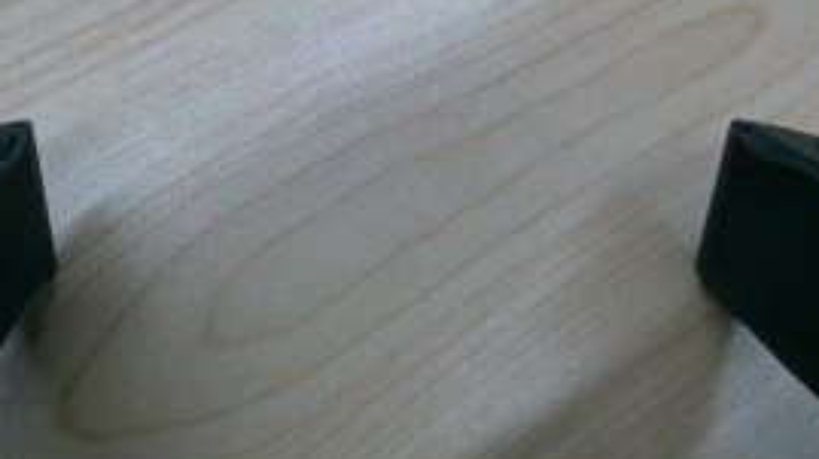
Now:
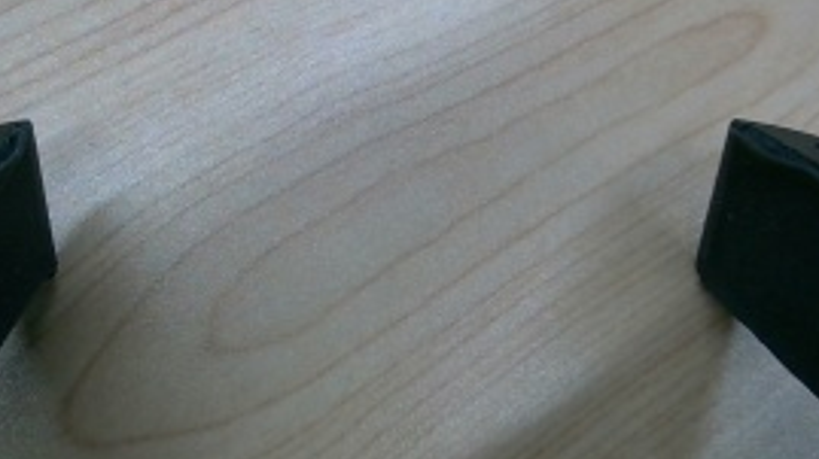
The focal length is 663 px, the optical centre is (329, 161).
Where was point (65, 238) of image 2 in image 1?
[65, 231]
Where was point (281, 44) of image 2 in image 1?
[280, 38]
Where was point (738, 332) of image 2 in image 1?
[735, 327]
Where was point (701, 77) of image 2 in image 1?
[698, 72]
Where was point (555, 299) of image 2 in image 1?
[552, 292]
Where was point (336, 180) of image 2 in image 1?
[334, 174]
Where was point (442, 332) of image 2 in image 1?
[440, 325]
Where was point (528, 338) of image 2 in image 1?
[525, 331]
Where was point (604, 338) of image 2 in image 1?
[601, 331]
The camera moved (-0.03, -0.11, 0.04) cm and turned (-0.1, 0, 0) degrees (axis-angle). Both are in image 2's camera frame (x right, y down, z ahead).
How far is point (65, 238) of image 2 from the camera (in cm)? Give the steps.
In image 1: (65, 231)
Lens distortion: small
With the camera's turn undone = (65, 231) rotated by (0.1, 0, 0) degrees = (65, 230)
Disparity in y = 230 - 238 = -8 px, too small to triangulate
Depth ≈ 9.8 cm
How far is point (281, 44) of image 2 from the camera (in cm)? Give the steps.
In image 1: (280, 38)
Lens distortion: small
With the camera's turn undone = (280, 38) rotated by (0.1, 0, 0) degrees = (280, 37)
Disparity in y = 37 - 44 = -7 px, too small to triangulate
Depth ≈ 11.1 cm
